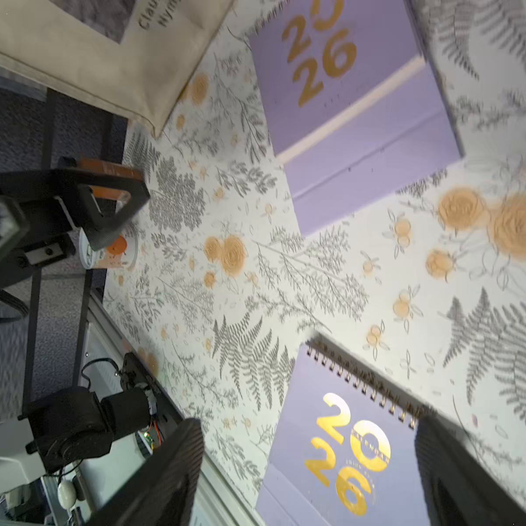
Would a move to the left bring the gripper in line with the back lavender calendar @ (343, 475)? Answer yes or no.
No
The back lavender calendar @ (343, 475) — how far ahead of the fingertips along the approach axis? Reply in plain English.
Depth-wise, along the approach, the back lavender calendar @ (343, 475) lies in front of the fingers by 95 millimetres.
